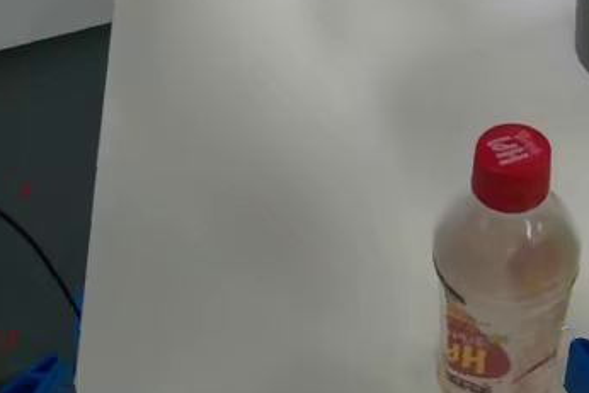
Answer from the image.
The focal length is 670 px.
- Which would use up more space in a suitcase: the red cap seen at x=508, y=169 or the bottle seen at x=508, y=266?
= the bottle
- Placing ten identical items end to end, which would make the longer row: ten of the red cap seen at x=508, y=169 or the bottle seen at x=508, y=266?
= the bottle
- Sweeping your gaze down the frame from its upper edge, which would you notice first, the bottle seen at x=508, y=266 or the red cap seen at x=508, y=169?
= the red cap
- Would turning the camera right swing it toward or away from the red cap seen at x=508, y=169?
= toward
- Would shoving the bottle seen at x=508, y=266 leftward bring it closer to the middle of the picture?
= yes
